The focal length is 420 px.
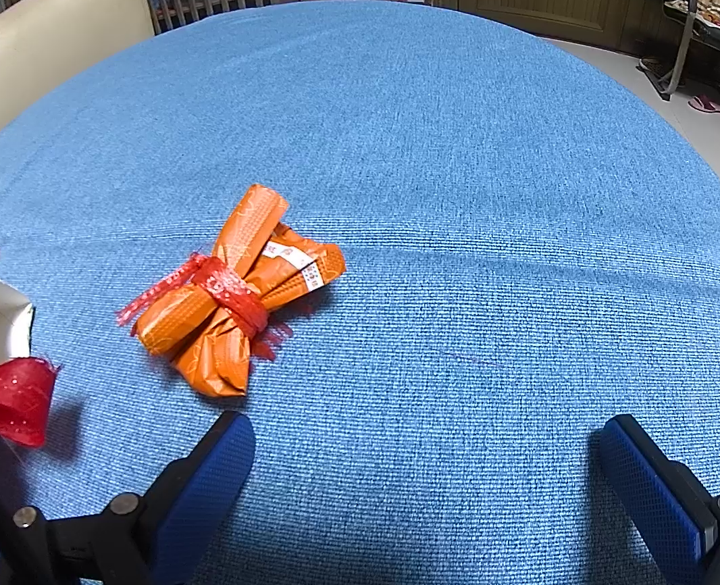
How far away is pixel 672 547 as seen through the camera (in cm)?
5.3

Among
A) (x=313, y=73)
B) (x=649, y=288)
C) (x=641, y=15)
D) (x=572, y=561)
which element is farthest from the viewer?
(x=641, y=15)

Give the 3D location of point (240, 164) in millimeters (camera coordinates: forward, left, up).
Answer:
(207, 65, 67)

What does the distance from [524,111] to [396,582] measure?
23.6cm

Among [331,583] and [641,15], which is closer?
[331,583]

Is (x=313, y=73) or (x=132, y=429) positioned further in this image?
(x=313, y=73)

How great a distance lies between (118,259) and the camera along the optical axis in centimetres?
17.7

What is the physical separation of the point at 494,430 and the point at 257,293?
8.1cm

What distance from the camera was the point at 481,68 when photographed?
254mm

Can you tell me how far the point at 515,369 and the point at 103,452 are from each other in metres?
0.145

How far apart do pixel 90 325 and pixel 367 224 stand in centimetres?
13.0

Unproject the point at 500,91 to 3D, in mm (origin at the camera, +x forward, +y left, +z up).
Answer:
(229, -84, 128)

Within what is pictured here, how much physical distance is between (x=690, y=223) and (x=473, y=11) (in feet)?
7.859

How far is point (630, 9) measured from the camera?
1526 millimetres

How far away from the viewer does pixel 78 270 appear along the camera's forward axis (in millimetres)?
178

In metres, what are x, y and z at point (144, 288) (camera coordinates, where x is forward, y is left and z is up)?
(0.162, 0.094, 0.002)

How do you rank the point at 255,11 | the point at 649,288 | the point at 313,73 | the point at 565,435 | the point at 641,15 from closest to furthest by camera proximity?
the point at 565,435 → the point at 649,288 → the point at 313,73 → the point at 255,11 → the point at 641,15

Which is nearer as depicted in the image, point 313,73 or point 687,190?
point 687,190

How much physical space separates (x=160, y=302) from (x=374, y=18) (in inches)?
14.48

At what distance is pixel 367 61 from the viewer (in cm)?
27.4

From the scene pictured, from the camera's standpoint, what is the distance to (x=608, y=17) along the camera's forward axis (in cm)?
162.7

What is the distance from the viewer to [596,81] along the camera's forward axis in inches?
9.40

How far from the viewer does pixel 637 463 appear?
74 mm
